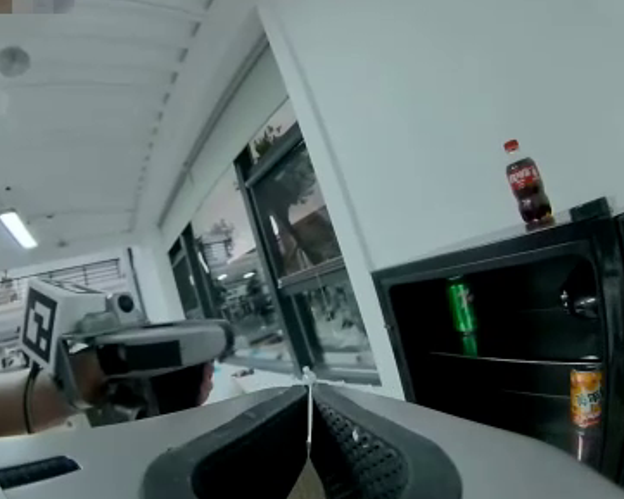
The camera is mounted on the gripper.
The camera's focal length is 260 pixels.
Of the point at (403,356) and the point at (472,44), nearest the camera position is the point at (403,356).
Measured from the camera, the point at (358,163) is 86.6cm away.
The distance from the camera to the point at (76,337) is 15.5cm.
The estimated depth of the point at (367,261) from the camera is 89.2cm.
When the point at (306,189) and the point at (327,157) are compared by camera distance, the farther is the point at (306,189).
A straight line from the point at (306,189) to the point at (76,337) would be 138.8cm long.
